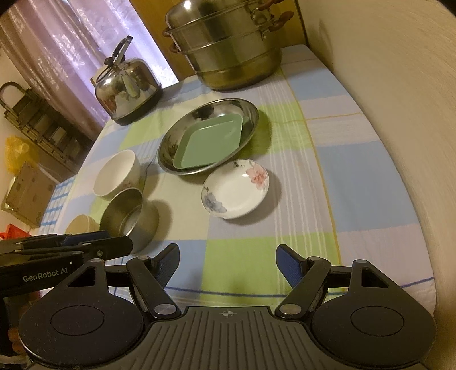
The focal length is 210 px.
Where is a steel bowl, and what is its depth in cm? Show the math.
Location: (222, 107)
Endpoints: (159, 165), (256, 108)
Apparent size = √((256 − 159)² + (165 − 108)²) = 113 px
True size ≈ 20.9 cm
Distance from the camera = focal length × true size / apparent size = 210 × 20.9 / 113 = 38.8 cm
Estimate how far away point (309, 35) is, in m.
0.505
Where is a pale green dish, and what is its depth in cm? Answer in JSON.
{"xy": [211, 139], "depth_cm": 41.7}
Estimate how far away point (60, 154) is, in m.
1.740
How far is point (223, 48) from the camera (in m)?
0.398
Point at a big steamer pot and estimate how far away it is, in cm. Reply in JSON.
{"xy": [227, 39], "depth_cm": 37.7}
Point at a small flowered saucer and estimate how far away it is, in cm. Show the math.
Location: (235, 189)
Endpoints: (203, 205), (267, 173)
Apparent size = √((267 − 203)² + (205 − 173)²) = 72 px
True size ≈ 10.4 cm
Distance from the camera = focal length × true size / apparent size = 210 × 10.4 / 72 = 30.3 cm
